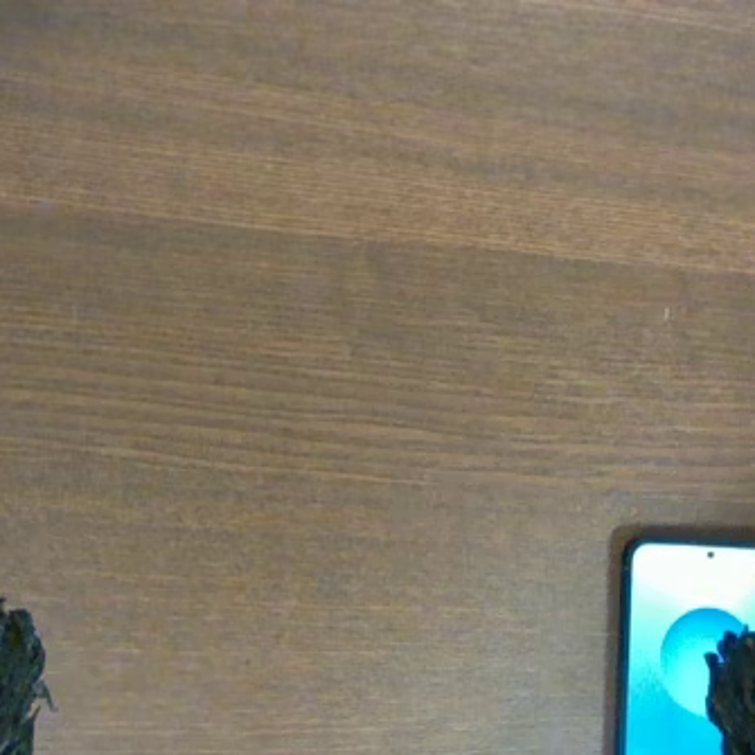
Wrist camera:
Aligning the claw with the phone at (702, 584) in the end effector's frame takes 5.4 in right and 5.5 in down.
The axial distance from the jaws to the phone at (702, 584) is 7.2 in.
